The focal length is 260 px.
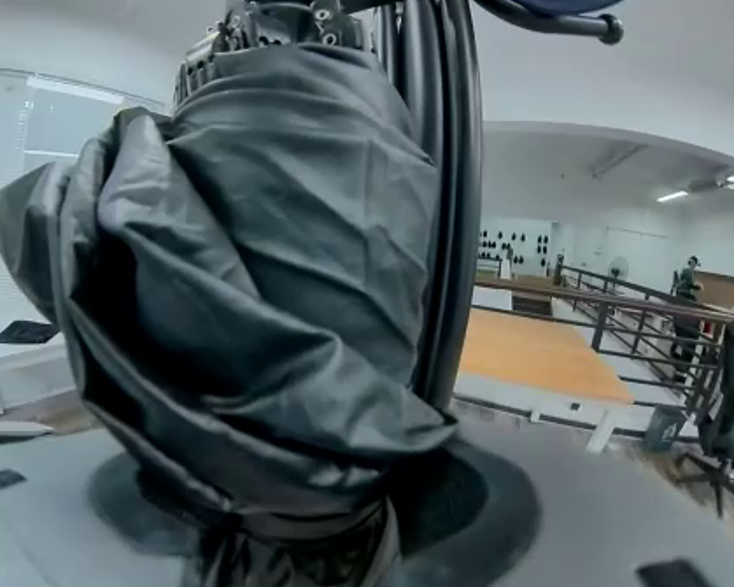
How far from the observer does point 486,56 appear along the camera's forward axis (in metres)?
1.62

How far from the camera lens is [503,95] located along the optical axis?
1.68 metres

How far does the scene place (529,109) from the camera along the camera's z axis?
163.6 cm

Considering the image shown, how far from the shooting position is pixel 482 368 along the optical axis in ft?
3.64
